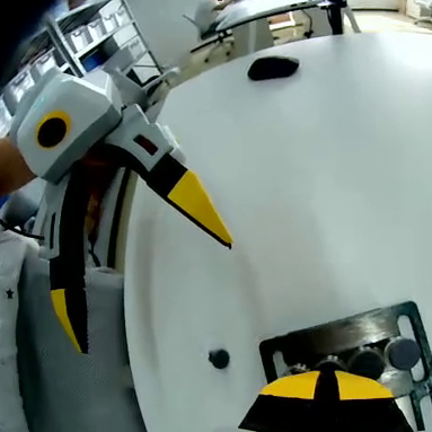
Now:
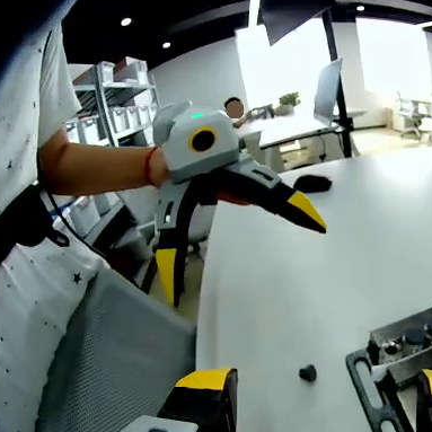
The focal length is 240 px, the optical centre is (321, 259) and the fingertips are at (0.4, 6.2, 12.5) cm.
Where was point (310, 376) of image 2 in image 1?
[221, 363]
